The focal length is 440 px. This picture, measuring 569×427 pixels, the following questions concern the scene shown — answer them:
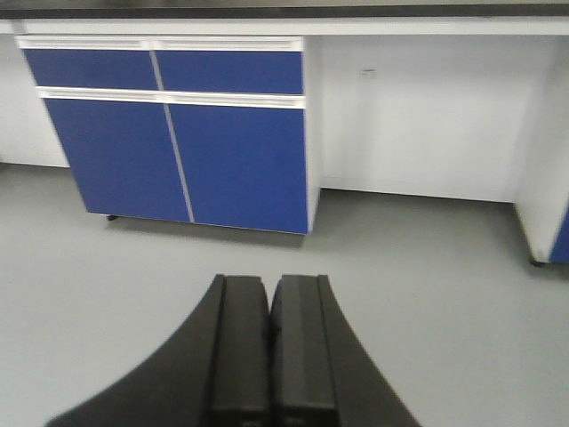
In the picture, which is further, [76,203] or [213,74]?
[76,203]

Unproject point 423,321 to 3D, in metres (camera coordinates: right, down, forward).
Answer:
(0.405, 0.346, 1.197)

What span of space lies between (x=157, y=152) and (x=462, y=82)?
3.022 ft

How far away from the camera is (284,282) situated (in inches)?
4.49

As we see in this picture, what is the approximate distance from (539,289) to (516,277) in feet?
0.208

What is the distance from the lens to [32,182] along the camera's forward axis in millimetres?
1972

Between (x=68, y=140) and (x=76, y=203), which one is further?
(x=76, y=203)

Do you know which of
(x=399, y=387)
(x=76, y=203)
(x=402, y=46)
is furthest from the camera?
(x=76, y=203)

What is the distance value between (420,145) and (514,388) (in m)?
0.732

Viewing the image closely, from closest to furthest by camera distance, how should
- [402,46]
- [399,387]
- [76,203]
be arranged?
[399,387]
[402,46]
[76,203]

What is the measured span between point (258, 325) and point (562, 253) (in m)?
1.345

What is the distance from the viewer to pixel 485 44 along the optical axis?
1223 millimetres

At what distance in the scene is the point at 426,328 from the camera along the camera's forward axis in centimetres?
117.7

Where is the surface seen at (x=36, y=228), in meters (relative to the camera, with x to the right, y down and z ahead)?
(-0.913, 0.131, 1.695)

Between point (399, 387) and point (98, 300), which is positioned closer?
point (399, 387)

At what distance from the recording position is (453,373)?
1075mm

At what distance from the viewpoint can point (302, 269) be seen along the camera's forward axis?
1315mm

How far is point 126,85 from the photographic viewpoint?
1.204 meters

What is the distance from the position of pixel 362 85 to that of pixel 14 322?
126.6 cm

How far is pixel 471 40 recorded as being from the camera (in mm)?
1232

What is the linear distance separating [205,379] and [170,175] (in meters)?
1.304

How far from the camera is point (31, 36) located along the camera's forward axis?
1190 millimetres

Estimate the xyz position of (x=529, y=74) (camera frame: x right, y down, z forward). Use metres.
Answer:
(0.706, -0.331, 1.224)
